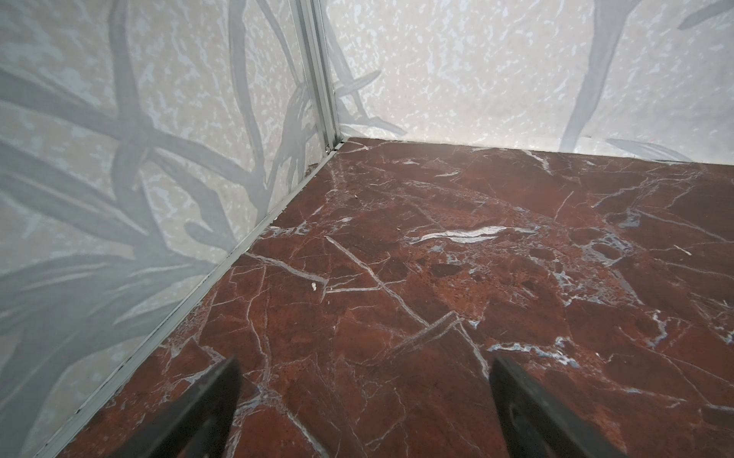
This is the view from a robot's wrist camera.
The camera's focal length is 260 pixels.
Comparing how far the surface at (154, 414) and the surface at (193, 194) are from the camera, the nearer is the surface at (154, 414).
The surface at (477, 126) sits 410 millimeters from the camera.
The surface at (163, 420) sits 65 millimeters from the camera.
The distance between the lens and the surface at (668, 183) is 283 millimeters.
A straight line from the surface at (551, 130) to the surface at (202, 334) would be 488 millimeters long.
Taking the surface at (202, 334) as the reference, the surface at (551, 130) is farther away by 158 millimeters.
